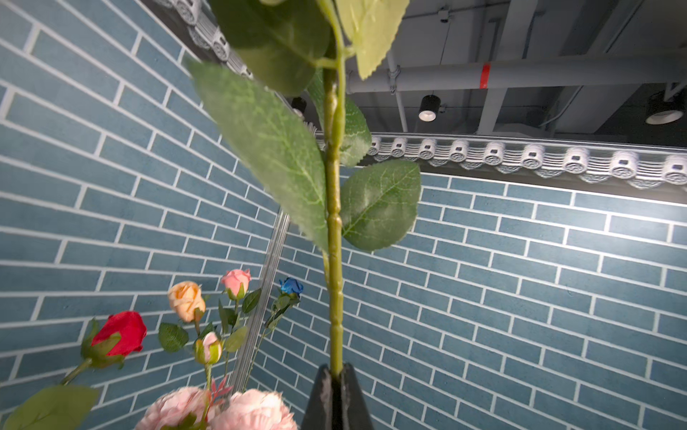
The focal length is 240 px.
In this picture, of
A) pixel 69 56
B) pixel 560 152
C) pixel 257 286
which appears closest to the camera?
pixel 69 56

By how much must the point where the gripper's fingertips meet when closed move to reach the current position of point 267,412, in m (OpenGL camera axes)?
(-0.056, -0.088, -0.101)

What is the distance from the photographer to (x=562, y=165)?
55.1cm

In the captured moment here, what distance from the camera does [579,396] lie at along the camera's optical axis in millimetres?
477

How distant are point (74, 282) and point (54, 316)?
2.04 inches

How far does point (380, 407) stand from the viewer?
60.7cm

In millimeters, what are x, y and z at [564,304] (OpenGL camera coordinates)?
(487, -147, -509)

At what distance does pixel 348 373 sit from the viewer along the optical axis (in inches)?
3.34

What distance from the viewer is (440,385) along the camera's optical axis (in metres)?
0.567

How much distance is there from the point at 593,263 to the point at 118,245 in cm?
93.3

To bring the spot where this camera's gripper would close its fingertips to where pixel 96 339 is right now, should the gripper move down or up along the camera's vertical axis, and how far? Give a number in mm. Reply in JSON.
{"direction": "down", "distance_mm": 71}

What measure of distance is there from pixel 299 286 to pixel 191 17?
0.572 metres

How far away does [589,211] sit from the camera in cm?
52.0

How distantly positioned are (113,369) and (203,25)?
655 millimetres

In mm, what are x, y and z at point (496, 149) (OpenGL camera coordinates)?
(403, 189, -602)

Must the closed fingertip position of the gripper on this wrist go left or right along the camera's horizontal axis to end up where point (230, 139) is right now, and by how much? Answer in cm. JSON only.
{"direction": "left", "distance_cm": 2.7}

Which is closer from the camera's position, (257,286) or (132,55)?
(132,55)

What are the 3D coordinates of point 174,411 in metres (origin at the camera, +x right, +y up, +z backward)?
(-0.152, -0.160, -0.226)

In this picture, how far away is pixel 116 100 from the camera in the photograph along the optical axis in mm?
385

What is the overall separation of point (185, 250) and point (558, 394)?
0.841 metres

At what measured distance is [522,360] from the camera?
1.703ft

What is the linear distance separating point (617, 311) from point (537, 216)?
0.717 ft

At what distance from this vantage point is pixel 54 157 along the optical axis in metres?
0.339

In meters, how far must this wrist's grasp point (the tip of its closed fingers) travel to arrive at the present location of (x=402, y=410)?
0.632

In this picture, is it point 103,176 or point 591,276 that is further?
point 591,276

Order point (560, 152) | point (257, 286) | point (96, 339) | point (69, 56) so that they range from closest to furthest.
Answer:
point (96, 339)
point (69, 56)
point (560, 152)
point (257, 286)

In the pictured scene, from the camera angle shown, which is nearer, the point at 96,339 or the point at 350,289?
the point at 96,339
